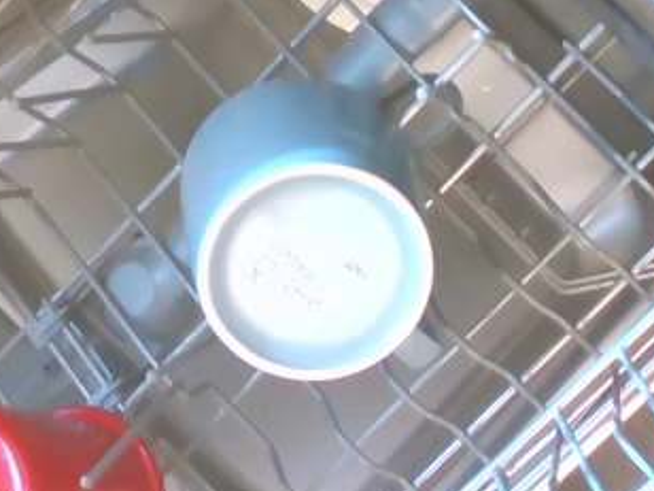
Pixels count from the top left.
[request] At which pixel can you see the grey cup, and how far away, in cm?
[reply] [308, 254], 42.8 centimeters
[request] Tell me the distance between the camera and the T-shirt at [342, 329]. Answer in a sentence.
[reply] I can't spot any T-shirt.
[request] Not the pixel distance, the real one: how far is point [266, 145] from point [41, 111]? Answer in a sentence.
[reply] A string stretched from point [266, 145] to point [41, 111] would measure 17.9 centimeters.
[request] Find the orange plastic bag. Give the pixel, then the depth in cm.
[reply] I'd need a view that shows the orange plastic bag, and this one doesn't.
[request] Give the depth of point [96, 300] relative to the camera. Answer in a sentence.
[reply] By my estimate, point [96, 300] is 56.1 centimeters from the camera.
